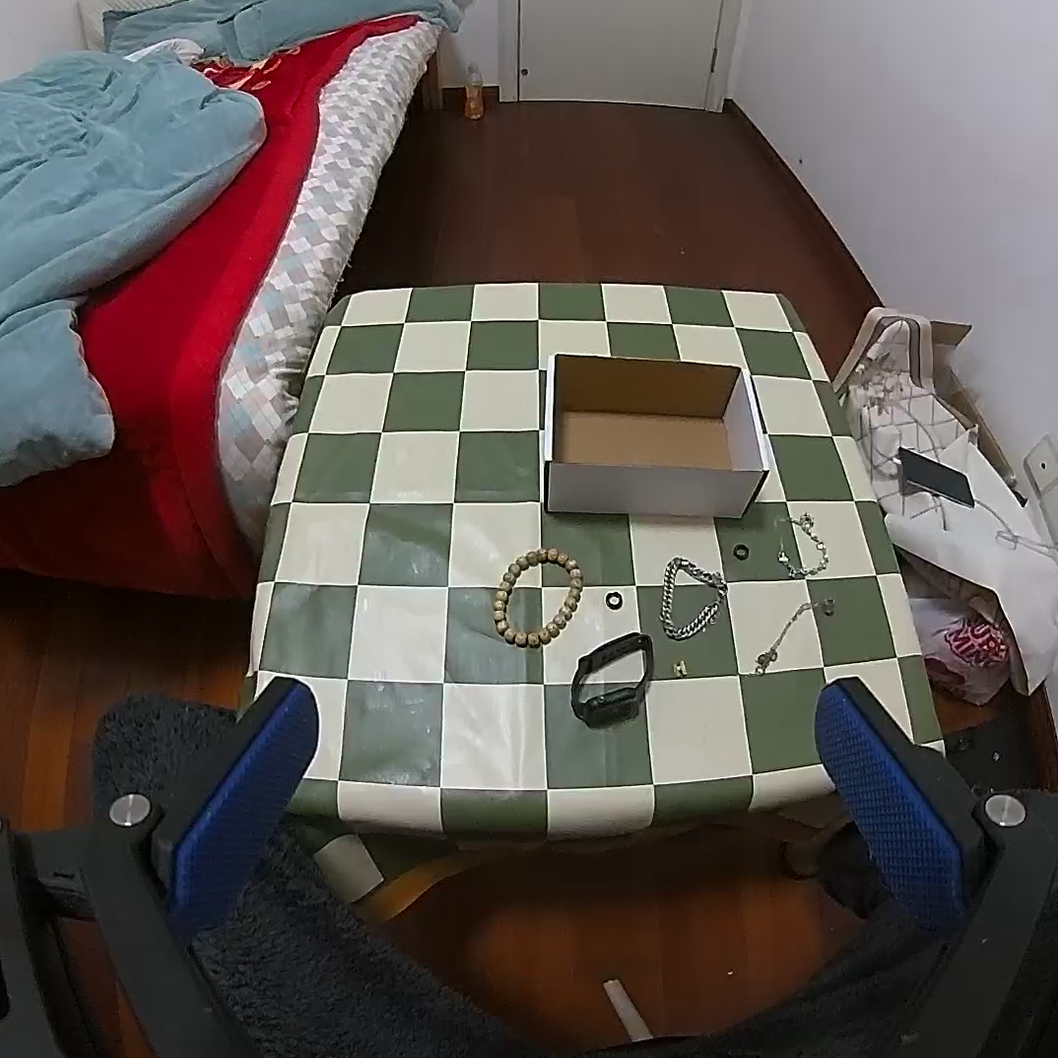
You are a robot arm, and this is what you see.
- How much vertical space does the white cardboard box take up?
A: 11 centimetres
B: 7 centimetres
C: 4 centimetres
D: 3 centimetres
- B
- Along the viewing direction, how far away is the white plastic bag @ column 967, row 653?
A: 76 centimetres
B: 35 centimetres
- A
